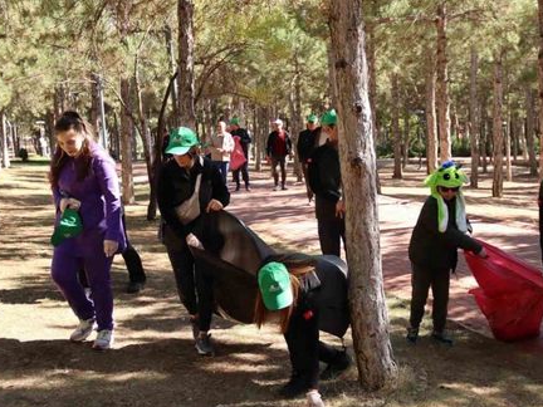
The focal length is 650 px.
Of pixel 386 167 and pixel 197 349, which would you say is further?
pixel 386 167

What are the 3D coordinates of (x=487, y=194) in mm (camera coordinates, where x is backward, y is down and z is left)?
(-18328, -267, -6139)

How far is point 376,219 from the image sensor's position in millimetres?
3757

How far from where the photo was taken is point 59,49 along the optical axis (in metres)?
13.3

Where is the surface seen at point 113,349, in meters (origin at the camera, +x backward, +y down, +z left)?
(-4.74, 1.04, 1.12)

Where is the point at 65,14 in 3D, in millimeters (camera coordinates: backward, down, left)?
(-9173, -2622, 2842)

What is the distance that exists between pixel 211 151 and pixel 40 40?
492cm

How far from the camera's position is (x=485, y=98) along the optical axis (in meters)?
36.8

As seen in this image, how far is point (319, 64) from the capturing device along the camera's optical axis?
2131 cm

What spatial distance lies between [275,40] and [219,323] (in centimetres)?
820

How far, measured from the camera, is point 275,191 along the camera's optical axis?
53.2ft

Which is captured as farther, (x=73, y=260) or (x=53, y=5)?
(x=53, y=5)

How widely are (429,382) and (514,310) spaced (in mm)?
969

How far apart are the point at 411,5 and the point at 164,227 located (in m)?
9.53

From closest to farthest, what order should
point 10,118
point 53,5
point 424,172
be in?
point 53,5 < point 424,172 < point 10,118

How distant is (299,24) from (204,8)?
5.75m

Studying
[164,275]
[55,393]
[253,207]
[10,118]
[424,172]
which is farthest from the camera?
[10,118]

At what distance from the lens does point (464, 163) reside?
37.0 metres

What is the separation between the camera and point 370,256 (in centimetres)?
376

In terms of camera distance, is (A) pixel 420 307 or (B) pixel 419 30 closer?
(A) pixel 420 307

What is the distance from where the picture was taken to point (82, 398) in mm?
3924

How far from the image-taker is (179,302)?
19.8ft

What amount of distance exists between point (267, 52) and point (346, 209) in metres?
8.61
